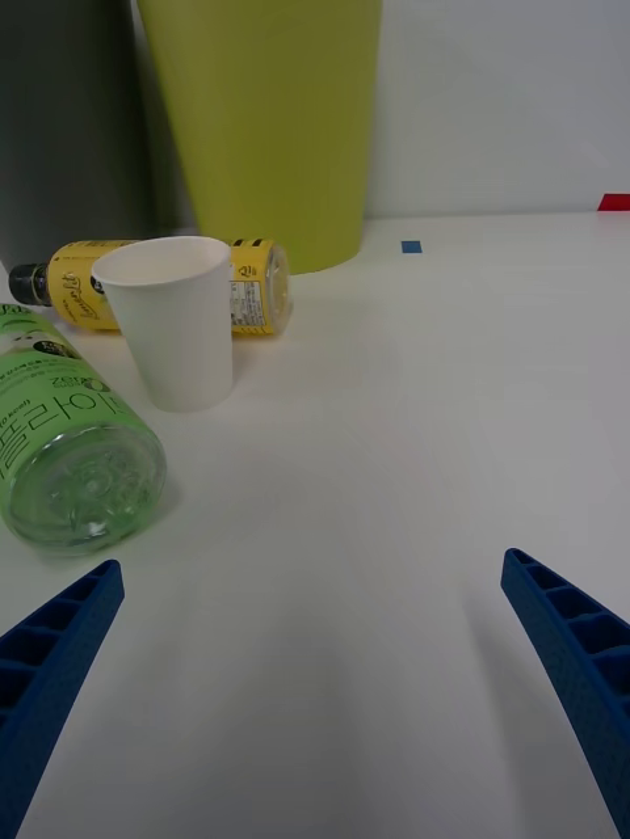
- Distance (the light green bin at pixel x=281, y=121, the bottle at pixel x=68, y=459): 320 mm
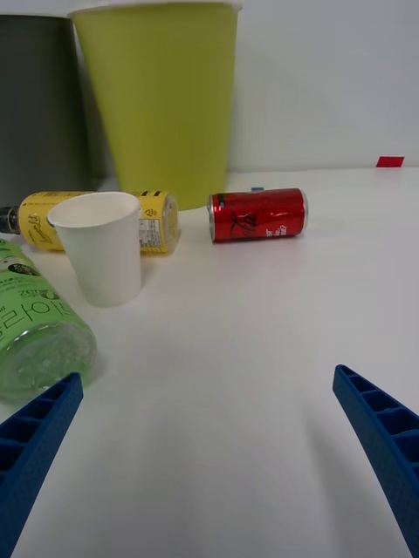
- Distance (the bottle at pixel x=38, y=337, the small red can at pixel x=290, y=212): 274 mm
